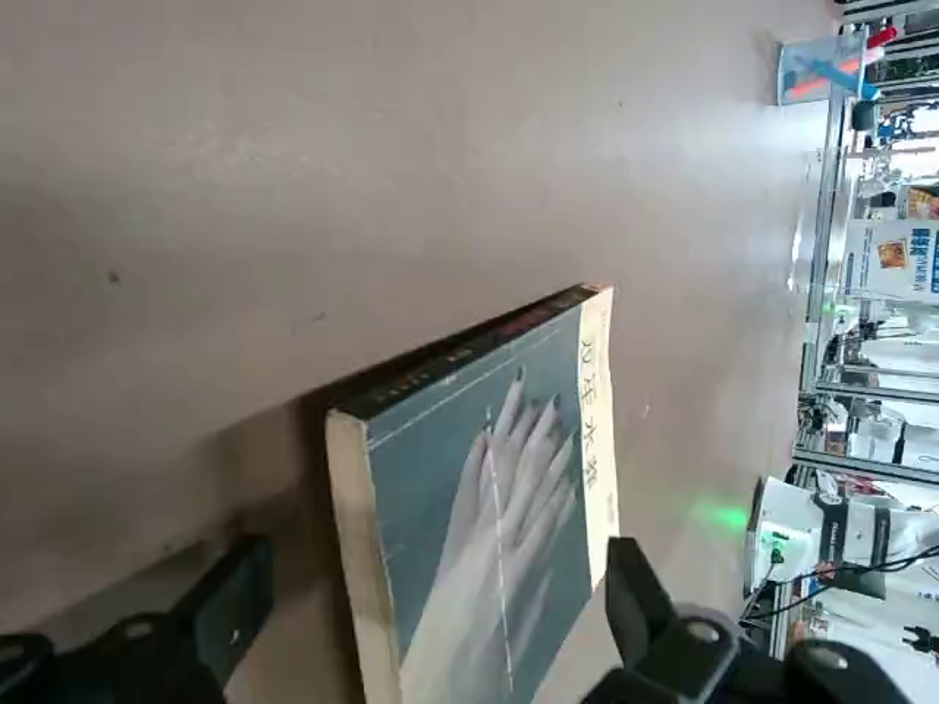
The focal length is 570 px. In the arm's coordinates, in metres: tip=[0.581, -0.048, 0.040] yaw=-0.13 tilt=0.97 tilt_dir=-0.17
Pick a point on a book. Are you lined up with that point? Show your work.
Book: pixel (474, 462)
Spot straight below the gripper: (412, 534)
Error right in the picture: about 0.037 m
Error up in the picture: about 0.010 m
Picture right, in the arm's axes = (cos(yaw), sin(yaw)) = (cos(-0.13), sin(-0.13)) = (0.992, -0.130)
Picture up, in the arm's axes = (-sin(yaw), cos(yaw)) = (0.130, 0.992)
Move = error right * picture right + error up * picture up = 0.037 * (0.992, -0.130) + 0.010 * (0.130, 0.992) = (0.038, 0.005) m
Goal = tip + move = (0.581, -0.048) + (0.038, 0.005) = (0.619, -0.043) m
Distance to move = sqrt(0.038^2 + 0.005^2) = 0.038 m
Lined up (within 0.02 m)? 0.038 >= 0.02, so no
